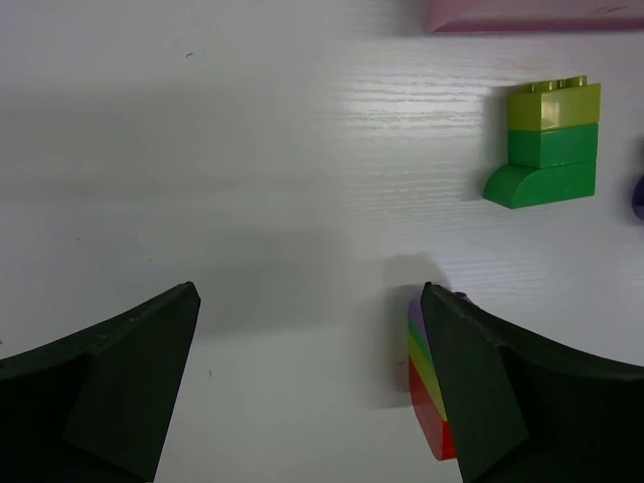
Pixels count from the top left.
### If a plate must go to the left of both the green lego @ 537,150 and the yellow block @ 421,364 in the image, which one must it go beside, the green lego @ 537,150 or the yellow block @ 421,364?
the yellow block

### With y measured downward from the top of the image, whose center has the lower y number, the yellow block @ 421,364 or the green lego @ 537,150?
the green lego

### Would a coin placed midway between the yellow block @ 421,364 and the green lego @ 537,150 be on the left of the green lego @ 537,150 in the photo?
yes

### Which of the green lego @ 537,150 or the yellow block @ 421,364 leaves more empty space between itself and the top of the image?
the yellow block

